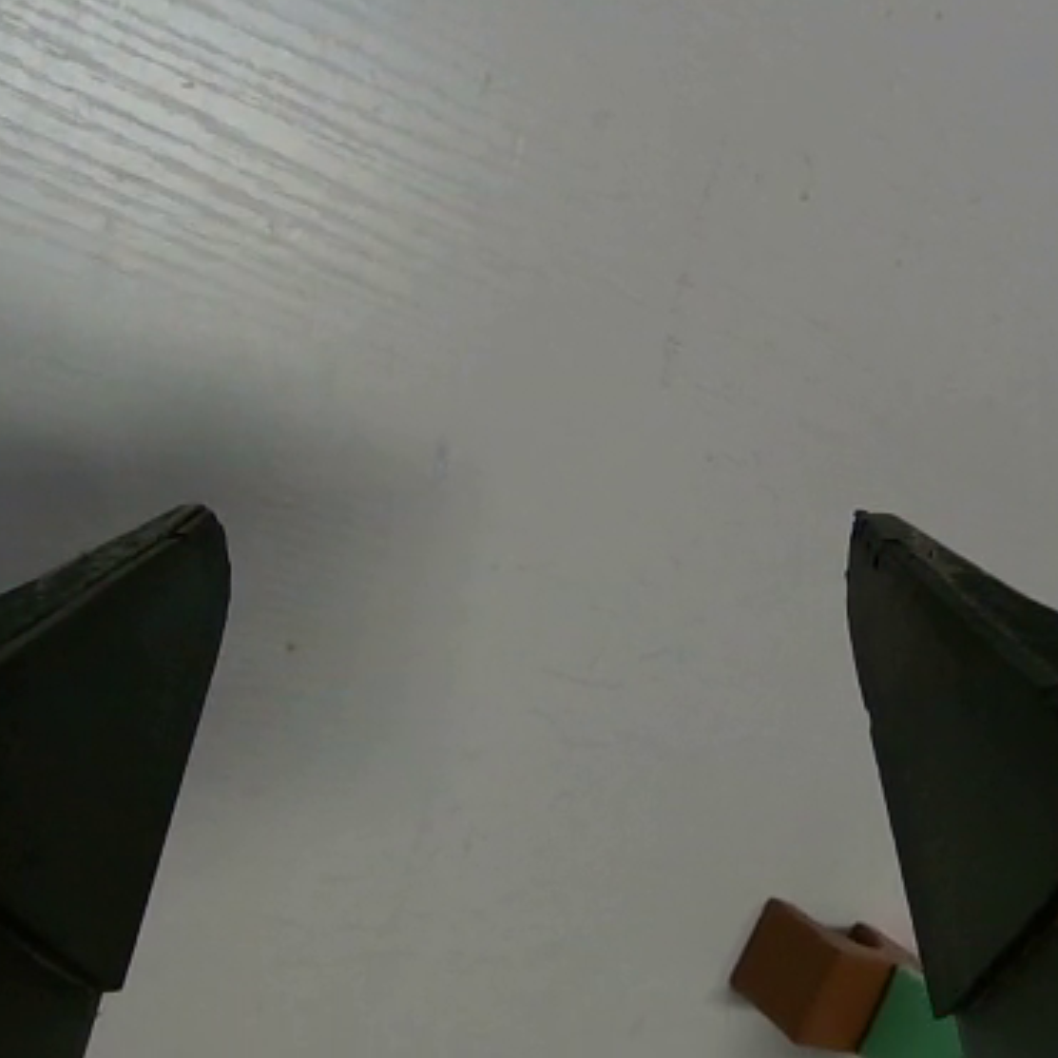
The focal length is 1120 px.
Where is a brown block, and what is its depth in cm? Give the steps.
Pixel: (811, 976)
Edge pixels: (747, 938), (877, 1009)
Size in the image = sqrt((877 - 747)**2 + (1009 - 938)**2) = 148 px
Real size ~ 4.3 cm
Depth = focal length * real size / size in the image = 1120 * 4.3 / 148 = 32.5 cm
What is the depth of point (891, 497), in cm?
33.8
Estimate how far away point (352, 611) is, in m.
0.244
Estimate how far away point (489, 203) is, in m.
0.242
